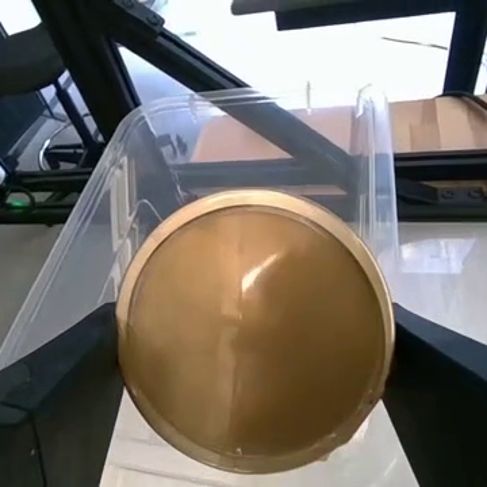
What is the Euclidean distance from the gripper fingertips to the round gold-capped jar at (256, 351)? A rough figure will do.
=> 17 millimetres.
